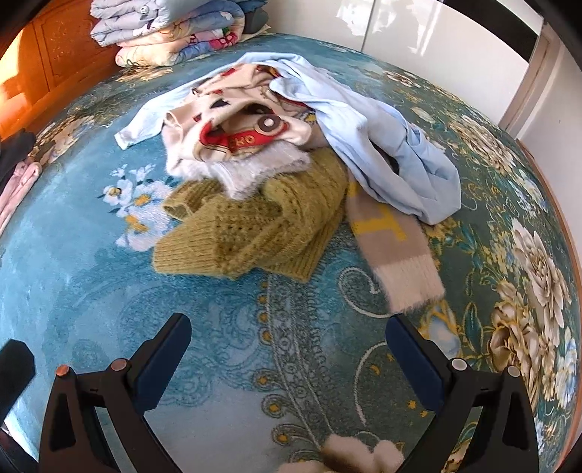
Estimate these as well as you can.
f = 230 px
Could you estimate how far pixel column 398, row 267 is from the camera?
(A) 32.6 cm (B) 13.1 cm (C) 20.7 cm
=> (C) 20.7 cm
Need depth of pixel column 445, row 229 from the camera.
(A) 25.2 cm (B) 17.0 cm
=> (A) 25.2 cm
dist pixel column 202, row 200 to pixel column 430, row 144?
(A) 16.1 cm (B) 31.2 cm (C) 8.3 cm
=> (B) 31.2 cm
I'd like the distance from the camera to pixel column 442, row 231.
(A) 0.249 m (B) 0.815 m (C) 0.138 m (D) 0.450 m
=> (A) 0.249 m
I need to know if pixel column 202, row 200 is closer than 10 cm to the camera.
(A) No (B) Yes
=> (A) No
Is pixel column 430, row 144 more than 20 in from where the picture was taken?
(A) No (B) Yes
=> (A) No
